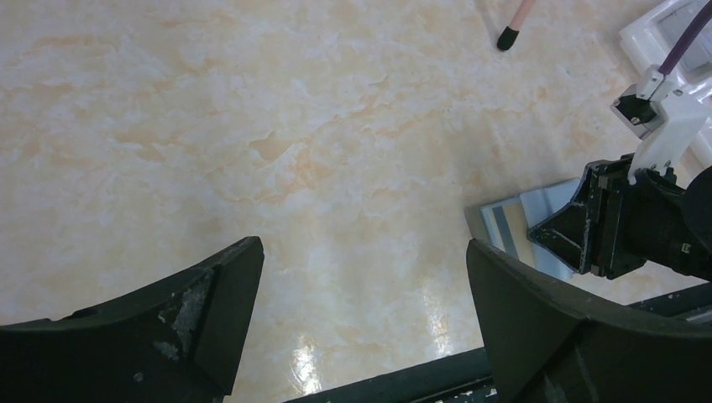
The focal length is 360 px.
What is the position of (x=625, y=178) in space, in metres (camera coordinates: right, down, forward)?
(0.201, -0.018, 0.274)

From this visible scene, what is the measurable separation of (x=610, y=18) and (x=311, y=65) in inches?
17.68

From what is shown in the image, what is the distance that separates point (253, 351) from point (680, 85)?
0.60m

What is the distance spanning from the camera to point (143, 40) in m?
0.37

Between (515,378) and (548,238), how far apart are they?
29.9cm

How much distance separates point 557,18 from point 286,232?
47.2 cm

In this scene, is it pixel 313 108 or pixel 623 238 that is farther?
pixel 313 108

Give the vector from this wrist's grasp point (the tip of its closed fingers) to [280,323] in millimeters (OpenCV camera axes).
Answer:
(-77, 95, 191)

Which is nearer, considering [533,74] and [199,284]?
[199,284]

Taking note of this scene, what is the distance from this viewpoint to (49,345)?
0.164 ft

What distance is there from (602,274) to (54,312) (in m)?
0.46

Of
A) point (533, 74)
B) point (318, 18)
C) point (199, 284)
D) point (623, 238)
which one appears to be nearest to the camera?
point (199, 284)

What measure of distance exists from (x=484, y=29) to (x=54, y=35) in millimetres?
479

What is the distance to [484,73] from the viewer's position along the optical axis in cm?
45.2

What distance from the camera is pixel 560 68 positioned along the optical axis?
0.48m

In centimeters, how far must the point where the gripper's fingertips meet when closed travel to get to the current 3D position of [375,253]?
22.7

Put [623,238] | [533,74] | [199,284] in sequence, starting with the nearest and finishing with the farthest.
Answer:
1. [199,284]
2. [623,238]
3. [533,74]

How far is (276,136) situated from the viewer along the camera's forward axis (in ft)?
1.24

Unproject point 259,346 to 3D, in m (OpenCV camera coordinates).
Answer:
(-0.094, 0.133, 0.332)

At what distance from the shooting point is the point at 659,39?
0.47 meters

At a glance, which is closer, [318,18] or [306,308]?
[306,308]

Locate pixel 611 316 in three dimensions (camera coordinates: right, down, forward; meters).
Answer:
(0.049, 0.023, 0.070)

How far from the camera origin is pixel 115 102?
1.150ft

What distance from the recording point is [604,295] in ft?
1.38

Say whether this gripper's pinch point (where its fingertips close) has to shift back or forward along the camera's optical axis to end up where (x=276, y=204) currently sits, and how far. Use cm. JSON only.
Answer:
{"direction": "forward", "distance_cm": 21.3}

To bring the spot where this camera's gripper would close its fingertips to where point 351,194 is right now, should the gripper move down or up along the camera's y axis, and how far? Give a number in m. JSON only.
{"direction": "up", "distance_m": 0.027}

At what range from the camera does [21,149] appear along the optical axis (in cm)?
32.4
